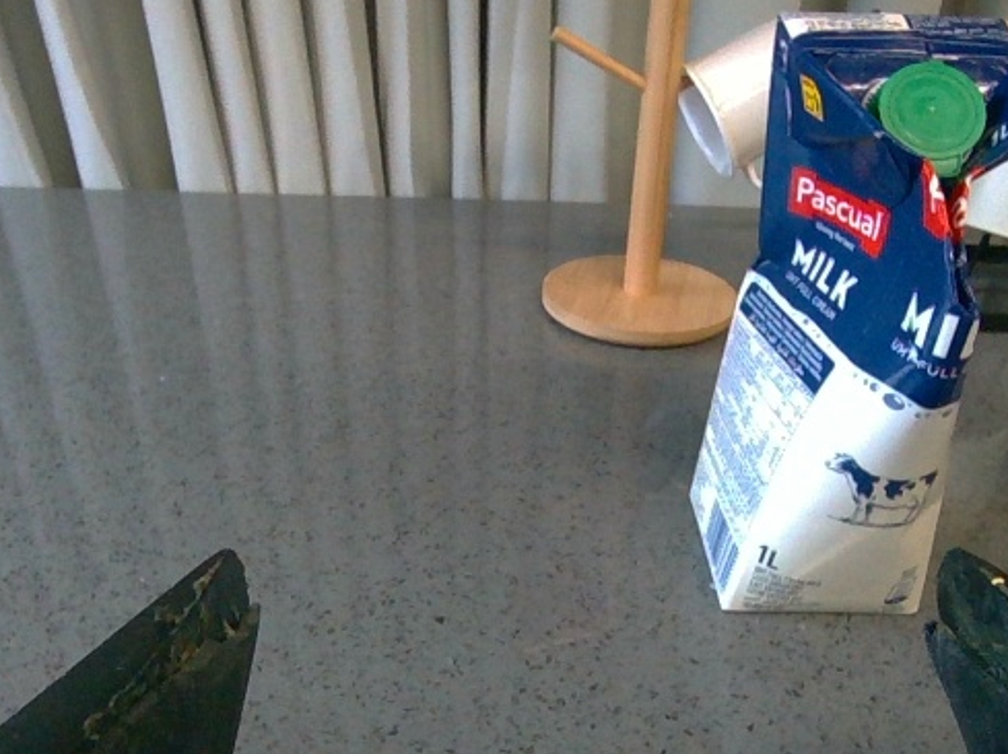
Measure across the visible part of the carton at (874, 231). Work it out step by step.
Actual size ≈ 19.8 cm
Opposite edges: (804, 609), (915, 17)
Size in pixels = √((915 − 804)² + (609 − 17)²) = 602 px
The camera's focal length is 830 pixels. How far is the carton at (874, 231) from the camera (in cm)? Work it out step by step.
Depth = focal length × actual size ÷ size in pixels = 830 × 19.8 ÷ 602 = 27.3 cm
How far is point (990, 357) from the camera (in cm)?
49.8
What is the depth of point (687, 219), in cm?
71.6
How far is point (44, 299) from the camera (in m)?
0.531
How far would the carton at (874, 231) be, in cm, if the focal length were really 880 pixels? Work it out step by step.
Depth = focal length × actual size ÷ size in pixels = 880 × 19.8 ÷ 602 = 28.9 cm
